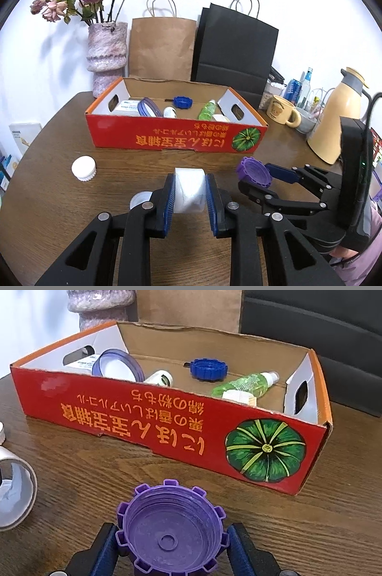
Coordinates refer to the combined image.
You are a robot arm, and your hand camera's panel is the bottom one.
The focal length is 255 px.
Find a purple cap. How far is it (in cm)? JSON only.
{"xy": [170, 533], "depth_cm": 11.7}
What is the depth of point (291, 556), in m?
0.150
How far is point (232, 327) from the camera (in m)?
0.363
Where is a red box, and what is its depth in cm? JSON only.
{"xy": [176, 433], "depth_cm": 19.9}
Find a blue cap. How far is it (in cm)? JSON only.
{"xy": [208, 369], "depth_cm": 33.0}
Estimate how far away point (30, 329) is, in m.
0.600
